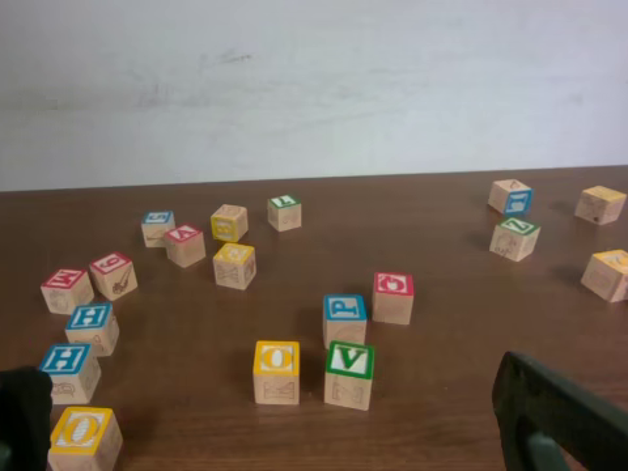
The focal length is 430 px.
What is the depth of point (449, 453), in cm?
25.3
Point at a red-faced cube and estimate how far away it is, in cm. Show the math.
Location: (68, 289)
Edge pixels: (46, 301), (88, 280)
Span in pixels = √((88 - 46)² + (301 - 280)²) = 47 px
Real span ≈ 4.1 cm
Depth = focal length · real span / span in pixels = 430 · 4.1 / 47 = 37.5 cm
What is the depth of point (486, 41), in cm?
52.7
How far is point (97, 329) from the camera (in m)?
0.320
